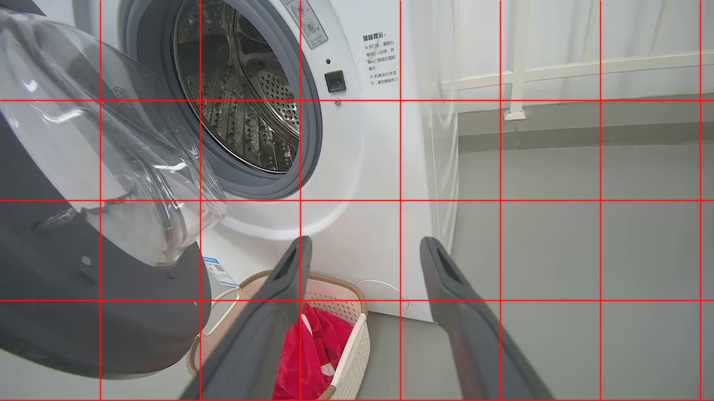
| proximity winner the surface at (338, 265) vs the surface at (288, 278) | surface at (288, 278) |
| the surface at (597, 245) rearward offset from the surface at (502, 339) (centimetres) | 56 |
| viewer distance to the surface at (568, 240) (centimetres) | 66 |
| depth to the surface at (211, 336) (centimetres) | 51 |
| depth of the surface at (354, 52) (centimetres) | 28 |
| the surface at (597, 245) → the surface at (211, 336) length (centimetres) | 86 |
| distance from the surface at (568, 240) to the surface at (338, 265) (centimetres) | 57 |
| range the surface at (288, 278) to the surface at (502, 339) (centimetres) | 6 |
